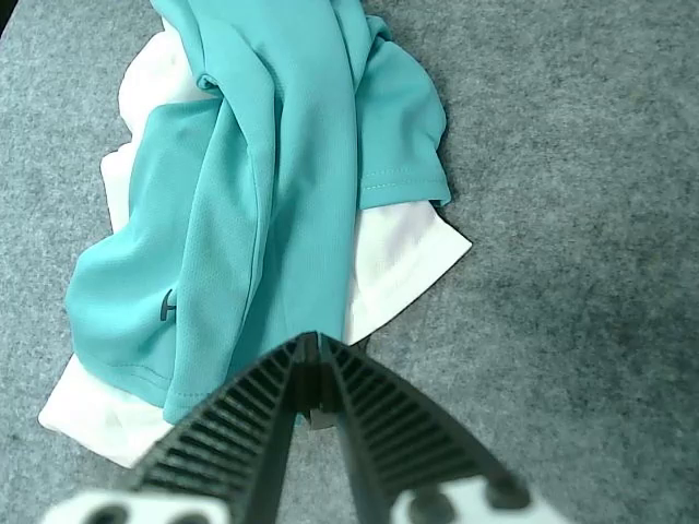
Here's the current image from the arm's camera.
**Question:** Nearer to camera: the point at (535, 431), or the point at (552, 52)?
A: the point at (535, 431) B: the point at (552, 52)
**Answer:** A

**Question:** Which one's further back, the point at (430, 468) or the point at (448, 180)?
A: the point at (448, 180) B: the point at (430, 468)
**Answer:** A

**Question:** Please give distance of the point at (448, 180) from the point at (535, 431).
A: 271 millimetres B: 543 millimetres C: 135 millimetres
**Answer:** C

**Question:** Estimate how far from the lens the point at (9, 55) is.
A: 382 millimetres B: 239 millimetres
**Answer:** A

**Question:** distance camera the point at (480, 177)
A: 533 millimetres B: 2110 millimetres C: 268 millimetres D: 1061 millimetres
**Answer:** C

**Question:** Has the point at (108, 416) got more than 430 millimetres of space between it and the camera?
A: No B: Yes
**Answer:** A

**Question:** What is the direct line distance between the point at (108, 416) and the point at (480, 177)?
A: 121 millimetres B: 237 millimetres
**Answer:** B

